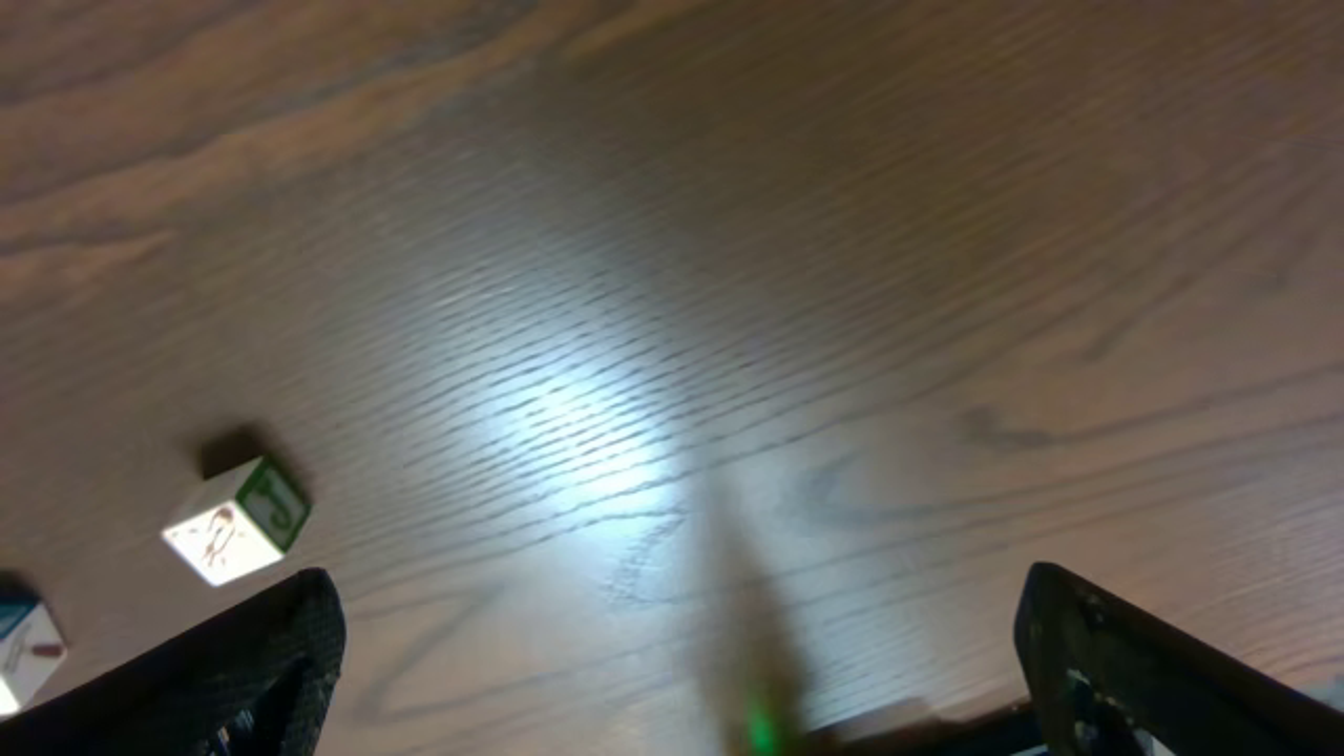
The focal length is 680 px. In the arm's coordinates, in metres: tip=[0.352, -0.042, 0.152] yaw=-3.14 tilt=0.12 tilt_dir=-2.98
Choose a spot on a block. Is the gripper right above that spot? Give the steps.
Block: pixel (236, 526)
Spot straight below the gripper: (616, 290)
Offset right in the picture ~ -0.137 m
Offset up in the picture ~ -0.075 m
Picture right, in the arm's axes = (cos(yaw), sin(yaw)) = (cos(-3.14), sin(-3.14)) = (-1.000, -0.002)
Picture up, in the arm's axes = (-sin(yaw), cos(yaw)) = (0.002, -1.000)
Move = offset right * picture right + offset up * picture up = -0.137 * (-1.000, -0.002) + (-0.075) * (0.002, -1.000) = (0.137, 0.075) m
New position = tip + move = (0.352, -0.042) + (0.137, 0.075) = (0.489, 0.033) m
Distance to move = sqrt(0.137**2 + 0.075**2) = 0.156 m
Lined up (within 0.02 m)? 0.156 >= 0.02, so no
